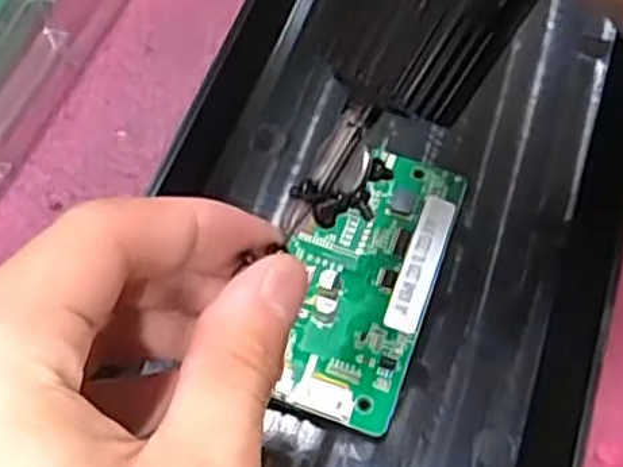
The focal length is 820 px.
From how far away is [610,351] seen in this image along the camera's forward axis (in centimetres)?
26.6

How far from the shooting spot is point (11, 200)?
28.4cm

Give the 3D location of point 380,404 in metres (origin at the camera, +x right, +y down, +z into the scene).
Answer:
(0.020, 0.050, 0.243)

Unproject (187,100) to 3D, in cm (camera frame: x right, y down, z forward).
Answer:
(-4.7, -5.0, 30.7)

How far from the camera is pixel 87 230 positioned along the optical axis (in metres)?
0.145

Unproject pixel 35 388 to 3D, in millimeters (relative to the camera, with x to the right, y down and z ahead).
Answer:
(-41, 23, 120)

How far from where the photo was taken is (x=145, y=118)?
0.303 meters

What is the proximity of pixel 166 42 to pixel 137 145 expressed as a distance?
4.7 centimetres

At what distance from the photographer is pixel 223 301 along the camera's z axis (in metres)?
0.163

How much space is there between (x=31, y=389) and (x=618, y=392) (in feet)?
0.647

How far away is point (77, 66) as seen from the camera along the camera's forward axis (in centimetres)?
31.2

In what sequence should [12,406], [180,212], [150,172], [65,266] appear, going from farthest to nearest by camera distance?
[150,172]
[180,212]
[65,266]
[12,406]

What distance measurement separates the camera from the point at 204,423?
14.3cm

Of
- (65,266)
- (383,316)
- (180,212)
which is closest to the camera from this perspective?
(65,266)

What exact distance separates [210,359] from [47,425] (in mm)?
40

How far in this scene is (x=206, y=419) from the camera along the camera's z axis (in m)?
0.144

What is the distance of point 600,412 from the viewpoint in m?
0.257

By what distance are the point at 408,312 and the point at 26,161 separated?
0.147 meters

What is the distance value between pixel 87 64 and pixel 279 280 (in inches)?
7.15

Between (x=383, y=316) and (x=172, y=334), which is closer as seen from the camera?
(x=172, y=334)

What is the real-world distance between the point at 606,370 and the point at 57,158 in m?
0.200

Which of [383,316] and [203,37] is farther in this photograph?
[203,37]

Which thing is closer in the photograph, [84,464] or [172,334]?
[84,464]
